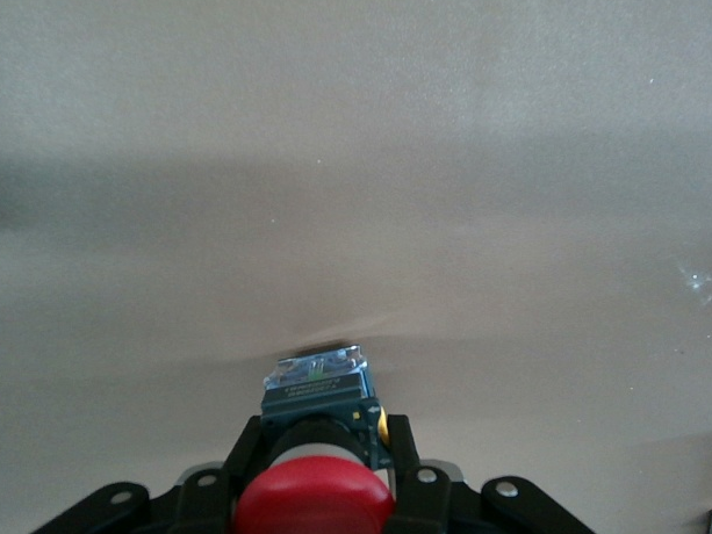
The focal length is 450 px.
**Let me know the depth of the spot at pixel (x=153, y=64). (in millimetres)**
Roughly 145 mm.

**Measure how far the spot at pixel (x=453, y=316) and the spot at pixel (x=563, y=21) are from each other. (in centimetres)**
Roughly 11.4 cm.

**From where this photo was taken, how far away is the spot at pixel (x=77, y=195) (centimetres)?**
Roughly 15.4 cm.

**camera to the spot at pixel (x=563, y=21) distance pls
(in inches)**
Roughly 6.1 in.

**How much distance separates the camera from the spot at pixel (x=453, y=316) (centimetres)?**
Roughly 18.5 cm.

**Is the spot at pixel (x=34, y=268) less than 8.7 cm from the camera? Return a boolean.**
False

